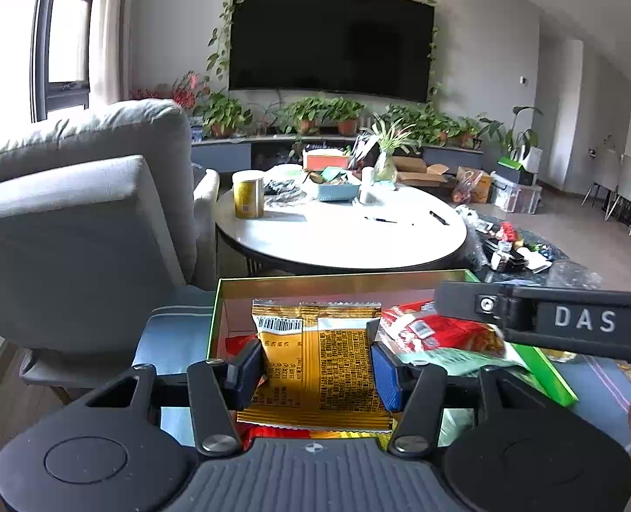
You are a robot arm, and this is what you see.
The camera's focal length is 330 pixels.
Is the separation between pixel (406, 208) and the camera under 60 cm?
nope
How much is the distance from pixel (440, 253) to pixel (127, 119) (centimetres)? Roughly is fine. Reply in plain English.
Best guess: 69 cm.
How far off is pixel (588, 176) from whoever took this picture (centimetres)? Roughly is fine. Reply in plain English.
It's 333 cm away.
